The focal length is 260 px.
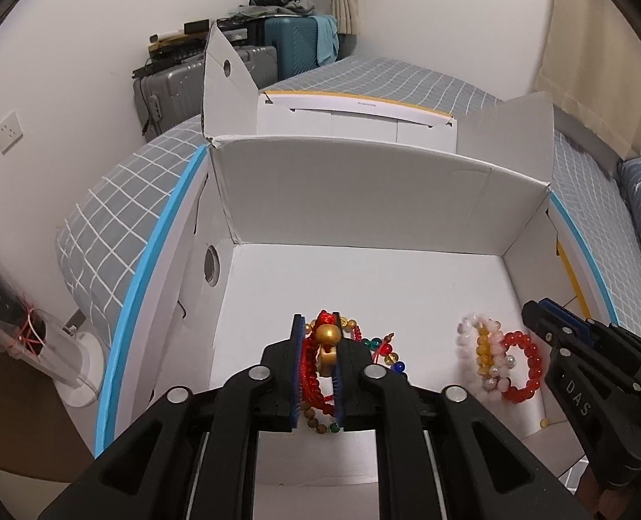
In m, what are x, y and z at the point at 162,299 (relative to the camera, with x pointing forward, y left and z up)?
(0.116, 0.081, -0.020)

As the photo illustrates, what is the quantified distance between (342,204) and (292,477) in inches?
8.89

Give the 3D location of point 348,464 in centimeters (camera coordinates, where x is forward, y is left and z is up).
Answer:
(15.0, -2.2, -15.1)

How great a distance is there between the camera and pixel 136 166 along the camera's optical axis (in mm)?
340

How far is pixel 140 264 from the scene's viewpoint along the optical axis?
104 millimetres

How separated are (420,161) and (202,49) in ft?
2.71

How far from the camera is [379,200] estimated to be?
0.22 metres

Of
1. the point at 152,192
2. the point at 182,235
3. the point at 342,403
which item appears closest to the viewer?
the point at 342,403

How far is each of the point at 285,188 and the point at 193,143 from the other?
0.30 metres

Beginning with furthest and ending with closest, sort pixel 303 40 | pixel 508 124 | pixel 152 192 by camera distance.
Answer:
1. pixel 303 40
2. pixel 152 192
3. pixel 508 124

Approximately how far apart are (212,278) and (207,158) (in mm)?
95

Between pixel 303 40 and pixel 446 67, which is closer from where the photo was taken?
pixel 303 40

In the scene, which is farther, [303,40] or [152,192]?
[303,40]

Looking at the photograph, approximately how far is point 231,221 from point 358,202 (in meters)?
0.12

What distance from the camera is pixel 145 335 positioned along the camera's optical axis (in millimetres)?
98

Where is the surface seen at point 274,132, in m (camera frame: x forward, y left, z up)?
(0.372, 0.071, 0.199)

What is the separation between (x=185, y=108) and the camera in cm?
53.9

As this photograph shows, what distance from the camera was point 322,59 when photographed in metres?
0.86

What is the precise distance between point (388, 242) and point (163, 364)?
0.744ft

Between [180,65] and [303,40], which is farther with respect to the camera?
[303,40]

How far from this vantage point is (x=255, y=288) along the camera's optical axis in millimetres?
234

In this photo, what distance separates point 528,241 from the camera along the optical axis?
0.754 feet

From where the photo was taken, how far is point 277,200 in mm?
219
